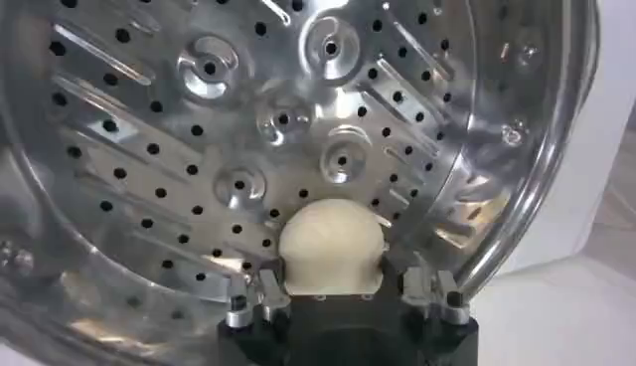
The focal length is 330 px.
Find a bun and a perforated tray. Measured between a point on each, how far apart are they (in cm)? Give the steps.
Bun: pixel (331, 246), depth ~ 19.5 cm
Perforated tray: pixel (229, 149), depth ~ 20.0 cm
Offset in the image plane ~ 8.6 cm
Depth offset = 20.0 - 19.5 = 0.5 cm
Distance = sqrt(offset in the image plane**2 + depth offset**2) = sqrt(8.6**2 + 0.5**2) = 8.6 cm
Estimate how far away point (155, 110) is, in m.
0.180
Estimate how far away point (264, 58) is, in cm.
18.6
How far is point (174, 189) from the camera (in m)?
0.200
